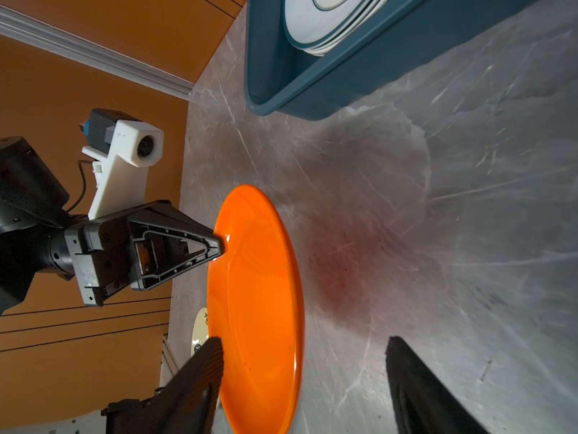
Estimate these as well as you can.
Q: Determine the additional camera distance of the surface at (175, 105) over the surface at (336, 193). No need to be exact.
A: 573 mm
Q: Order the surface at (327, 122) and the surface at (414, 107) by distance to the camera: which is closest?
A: the surface at (414, 107)
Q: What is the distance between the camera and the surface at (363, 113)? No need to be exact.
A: 203 mm
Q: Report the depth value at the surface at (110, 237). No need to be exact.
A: 201 mm
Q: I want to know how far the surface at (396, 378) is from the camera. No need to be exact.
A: 84 mm
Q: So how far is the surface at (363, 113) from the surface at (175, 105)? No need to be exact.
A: 772 mm
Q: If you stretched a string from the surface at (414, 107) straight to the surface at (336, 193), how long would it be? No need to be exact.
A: 89 mm
